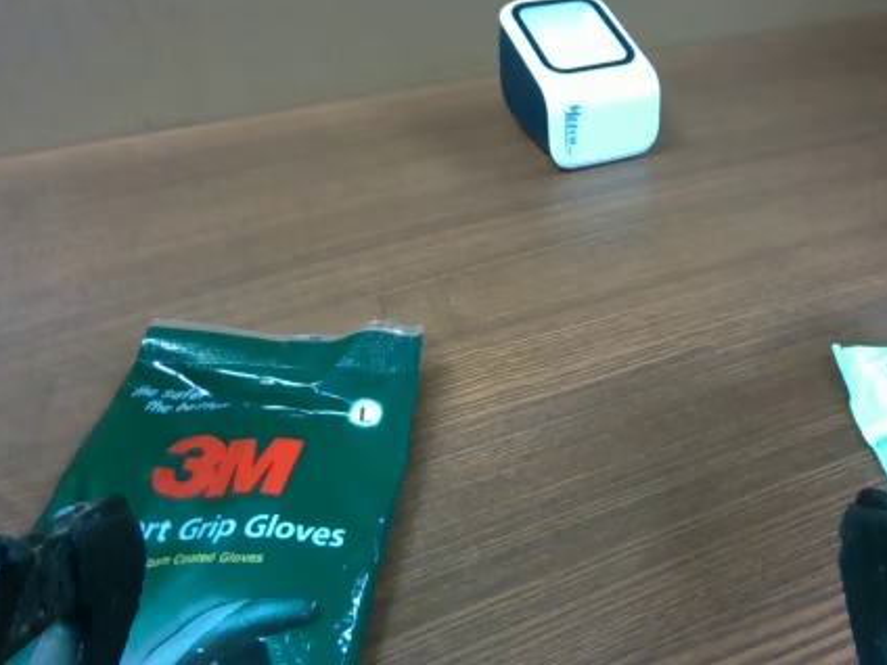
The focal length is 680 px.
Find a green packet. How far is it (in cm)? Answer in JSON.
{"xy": [249, 438], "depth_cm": 28.0}
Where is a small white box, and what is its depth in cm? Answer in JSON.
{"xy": [574, 67], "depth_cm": 46.7}
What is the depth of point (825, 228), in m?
0.423
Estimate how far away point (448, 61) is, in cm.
60.9
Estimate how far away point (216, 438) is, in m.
0.280
